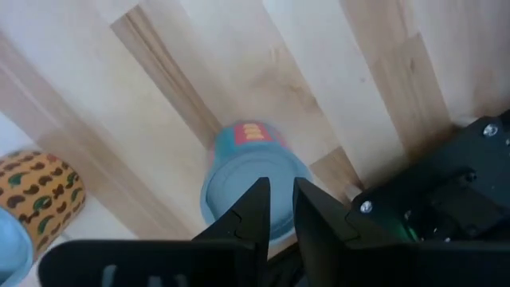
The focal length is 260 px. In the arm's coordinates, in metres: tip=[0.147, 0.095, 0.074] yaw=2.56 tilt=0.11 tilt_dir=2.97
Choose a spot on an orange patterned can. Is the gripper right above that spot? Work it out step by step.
Orange patterned can: pixel (36, 198)
Going straight down, the gripper lands at: (270, 159)
Error right in the image: about -0.132 m
Error up in the image: about -0.022 m
Image right, in the arm's axes = (cos(yaw), sin(yaw)) = (cos(2.56), sin(2.56)) = (-0.836, 0.549)
Image up, in the arm's axes = (-sin(yaw), cos(yaw)) = (-0.549, -0.836)
Move = error right * image right + error up * image up = -0.132 * (-0.836, 0.549) + (-0.022) * (-0.549, -0.836) = (0.122, -0.054) m
Goal = tip + move = (0.147, 0.095) + (0.122, -0.054) = (0.269, 0.041) m
Length of the move = sqrt(0.122^2 + (-0.054)^2) = 0.133 m
Lined up (within 0.02 m)? 0.133 >= 0.02, so no
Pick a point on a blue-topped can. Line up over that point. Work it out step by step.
Blue-topped can: pixel (237, 178)
Going straight down, the gripper lands at: (270, 159)
Error right in the image: about -0.018 m
Error up in the image: about -0.011 m
Image right, in the arm's axes = (cos(yaw), sin(yaw)) = (cos(2.56), sin(2.56)) = (-0.836, 0.549)
Image up, in the arm's axes = (-sin(yaw), cos(yaw)) = (-0.549, -0.836)
Move = error right * image right + error up * image up = -0.018 * (-0.836, 0.549) + (-0.011) * (-0.549, -0.836) = (0.021, -0.001) m
Goal = tip + move = (0.147, 0.095) + (0.021, -0.001) = (0.168, 0.094) m
Length of the move = sqrt(0.021^2 + (-0.001)^2) = 0.021 m
Lined up before the move (within 0.02 m)? 0.021 >= 0.02, so no
